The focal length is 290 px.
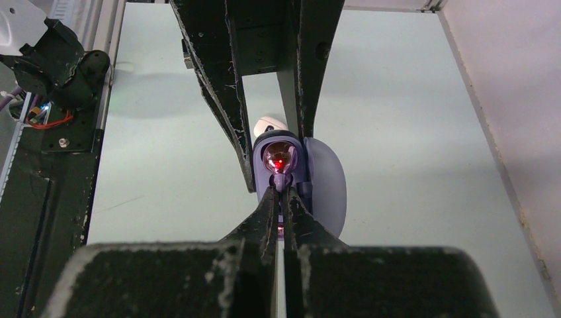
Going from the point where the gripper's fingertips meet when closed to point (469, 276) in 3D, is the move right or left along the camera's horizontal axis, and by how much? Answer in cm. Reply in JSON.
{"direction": "right", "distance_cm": 2.2}

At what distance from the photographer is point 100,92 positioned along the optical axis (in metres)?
0.49

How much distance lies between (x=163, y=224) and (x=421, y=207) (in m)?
0.42

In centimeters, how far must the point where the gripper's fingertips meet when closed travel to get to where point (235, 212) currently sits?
31.1

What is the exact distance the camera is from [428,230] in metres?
0.47

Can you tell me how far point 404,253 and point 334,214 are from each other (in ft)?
0.38

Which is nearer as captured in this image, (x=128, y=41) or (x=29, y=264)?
(x=29, y=264)

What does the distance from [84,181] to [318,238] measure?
0.47 meters

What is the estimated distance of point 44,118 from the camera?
46.3cm

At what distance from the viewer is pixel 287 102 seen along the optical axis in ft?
0.54

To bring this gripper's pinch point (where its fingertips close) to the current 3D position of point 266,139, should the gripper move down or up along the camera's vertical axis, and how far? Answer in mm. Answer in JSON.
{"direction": "up", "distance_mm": 28}

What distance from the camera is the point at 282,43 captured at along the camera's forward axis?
0.14m

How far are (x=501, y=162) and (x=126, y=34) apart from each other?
770mm

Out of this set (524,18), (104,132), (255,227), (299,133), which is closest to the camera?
(255,227)

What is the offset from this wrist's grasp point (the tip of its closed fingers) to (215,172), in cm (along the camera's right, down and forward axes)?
(-11.0, 0.3, 31.5)

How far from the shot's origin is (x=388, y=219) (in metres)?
0.47

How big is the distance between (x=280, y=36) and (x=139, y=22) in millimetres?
557

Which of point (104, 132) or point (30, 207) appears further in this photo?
point (104, 132)

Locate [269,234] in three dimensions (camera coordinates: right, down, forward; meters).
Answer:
(-0.004, 0.022, 0.086)

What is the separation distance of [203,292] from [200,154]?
0.46 m

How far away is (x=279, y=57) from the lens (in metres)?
0.15

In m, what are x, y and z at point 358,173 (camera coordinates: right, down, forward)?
(0.131, 0.022, 0.495)

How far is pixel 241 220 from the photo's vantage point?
0.44 m

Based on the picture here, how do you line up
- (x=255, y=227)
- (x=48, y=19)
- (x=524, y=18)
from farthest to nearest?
(x=524, y=18)
(x=48, y=19)
(x=255, y=227)

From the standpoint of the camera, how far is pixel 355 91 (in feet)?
1.84

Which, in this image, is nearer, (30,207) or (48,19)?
(48,19)

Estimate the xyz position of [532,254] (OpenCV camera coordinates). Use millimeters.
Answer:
(424, 160, 479)
